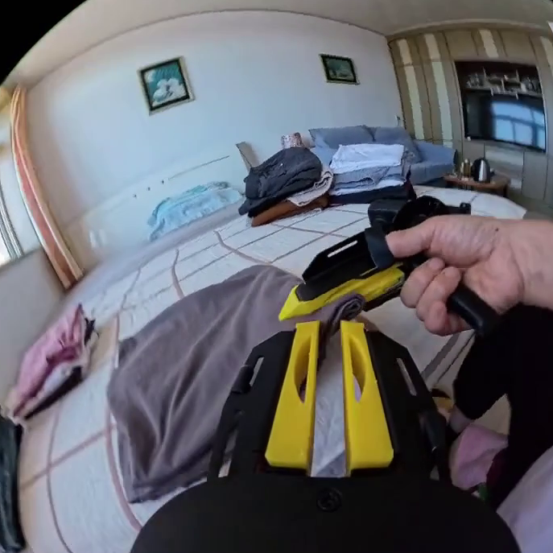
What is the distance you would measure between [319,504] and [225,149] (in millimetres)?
2696

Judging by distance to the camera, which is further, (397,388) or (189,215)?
(189,215)

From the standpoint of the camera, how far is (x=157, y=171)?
2.018 meters

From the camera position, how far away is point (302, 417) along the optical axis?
6.5 centimetres

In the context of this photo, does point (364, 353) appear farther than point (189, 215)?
No

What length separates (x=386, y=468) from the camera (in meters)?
0.044

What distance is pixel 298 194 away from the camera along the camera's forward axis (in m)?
0.849

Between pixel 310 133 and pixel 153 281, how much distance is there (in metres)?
2.633

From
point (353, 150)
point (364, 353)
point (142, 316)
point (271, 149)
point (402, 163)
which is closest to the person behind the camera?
point (364, 353)

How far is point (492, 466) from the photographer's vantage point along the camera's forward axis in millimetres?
167

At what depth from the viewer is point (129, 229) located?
6.503 feet

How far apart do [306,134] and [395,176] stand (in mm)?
2328

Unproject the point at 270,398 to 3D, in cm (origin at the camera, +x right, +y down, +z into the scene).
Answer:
(-0.4, 4.4, 7.4)

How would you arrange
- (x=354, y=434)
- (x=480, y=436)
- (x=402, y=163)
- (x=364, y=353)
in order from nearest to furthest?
(x=354, y=434)
(x=364, y=353)
(x=480, y=436)
(x=402, y=163)

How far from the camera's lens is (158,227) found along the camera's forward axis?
5.774 ft

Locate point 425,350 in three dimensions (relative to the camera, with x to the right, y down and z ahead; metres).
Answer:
(0.217, 0.101, 0.269)

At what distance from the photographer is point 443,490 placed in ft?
0.091

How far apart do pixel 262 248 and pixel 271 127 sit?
2.426 m

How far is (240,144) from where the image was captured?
7.575ft

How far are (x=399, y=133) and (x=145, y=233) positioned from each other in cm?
358.0

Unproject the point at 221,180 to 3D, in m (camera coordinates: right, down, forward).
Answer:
(-0.583, -0.999, 2.283)

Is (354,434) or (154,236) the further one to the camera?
(154,236)

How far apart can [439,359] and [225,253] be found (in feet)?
2.089
